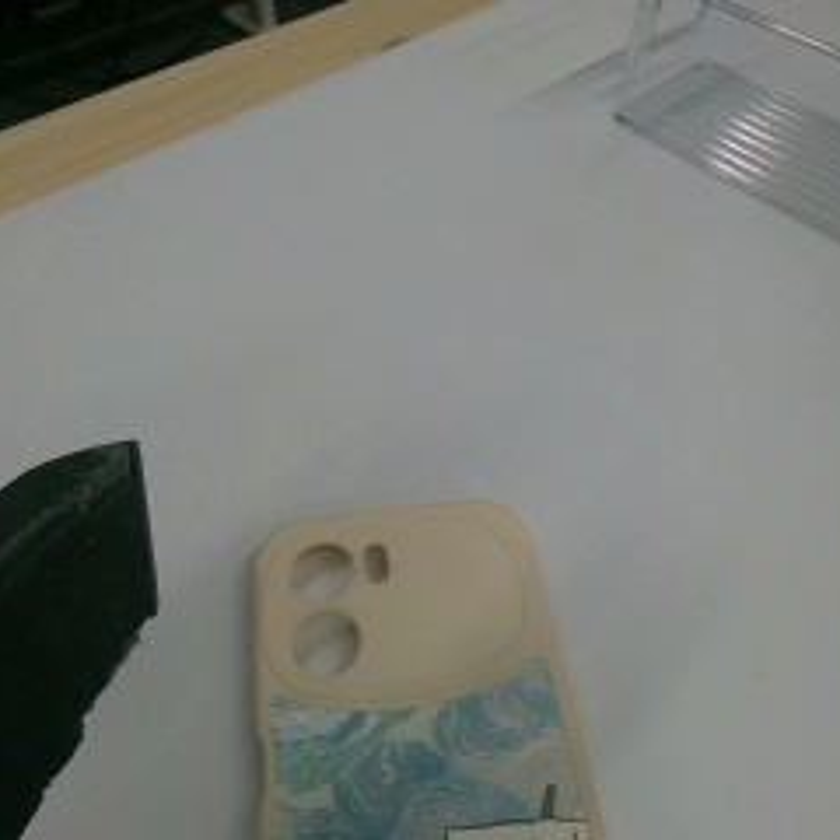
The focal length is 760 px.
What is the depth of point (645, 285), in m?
0.319
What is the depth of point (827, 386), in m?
0.290
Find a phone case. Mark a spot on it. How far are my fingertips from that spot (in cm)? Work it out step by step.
Where the fingertips would meet: at (516, 470), depth ≈ 11.4 cm
Phone case: at (418, 673), depth ≈ 20.6 cm
Ahead = object depth - fingertip depth = 20.6 - 11.4 = 9.2 cm
Right of the fingertips ≈ -1.9 cm
Down from the fingertips ≈ 6.1 cm
Straight-line distance = √(ahead² + right² + down²) = √(9.2² + (-1.9)² + 6.1²) = 11.2 cm
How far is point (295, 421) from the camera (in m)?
0.266
